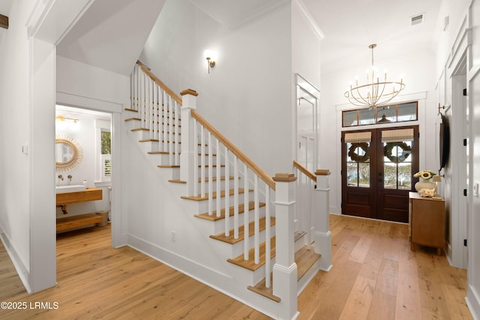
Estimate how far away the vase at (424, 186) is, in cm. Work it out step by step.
Edges: (414, 186), (436, 184)
Physical span ≈ 34.4 cm
Span in the image = √((436 − 414)² + (186 − 184)²) = 22 px
Focal length ≈ 230 px
Distance = focal length × physical span ÷ span in the image = 230 × 34.4 ÷ 22 = 359.6 cm
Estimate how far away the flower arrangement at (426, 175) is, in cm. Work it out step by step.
Edges: (414, 174), (435, 175)
Physical span ≈ 34.4 cm
Span in the image = √((435 − 414)² + (175 − 174)²) = 21 px
Distance = focal length × physical span ÷ span in the image = 230 × 34.4 ÷ 21 = 376.8 cm
